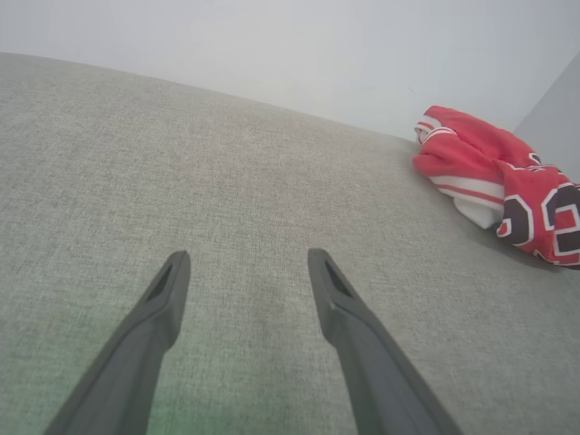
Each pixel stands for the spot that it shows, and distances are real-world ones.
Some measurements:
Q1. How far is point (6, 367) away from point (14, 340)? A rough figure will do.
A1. 0.01 meters

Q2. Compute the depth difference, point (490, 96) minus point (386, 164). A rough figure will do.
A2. 0.32 meters

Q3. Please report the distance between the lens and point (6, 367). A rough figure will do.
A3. 0.10 meters

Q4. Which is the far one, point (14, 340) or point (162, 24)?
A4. point (162, 24)

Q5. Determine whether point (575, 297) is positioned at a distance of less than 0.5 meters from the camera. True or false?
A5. true

